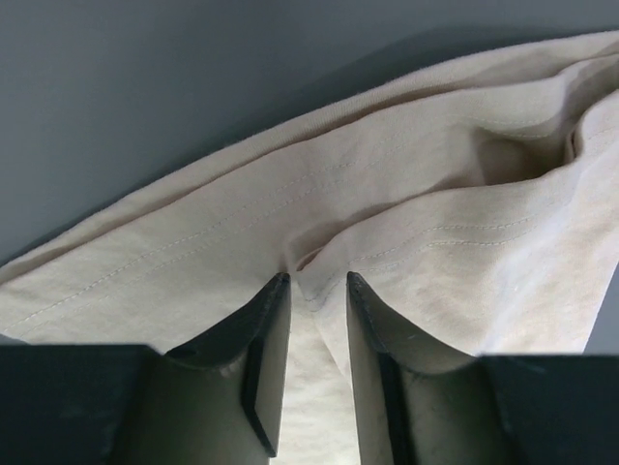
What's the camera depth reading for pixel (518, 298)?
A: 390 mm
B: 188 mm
B
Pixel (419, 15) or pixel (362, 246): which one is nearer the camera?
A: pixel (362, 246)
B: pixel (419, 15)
B
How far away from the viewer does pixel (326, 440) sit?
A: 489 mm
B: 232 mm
B
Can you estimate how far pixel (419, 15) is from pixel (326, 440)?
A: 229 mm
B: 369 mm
A
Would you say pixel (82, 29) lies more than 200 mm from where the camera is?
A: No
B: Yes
A
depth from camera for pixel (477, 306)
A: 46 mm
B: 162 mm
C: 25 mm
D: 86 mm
B
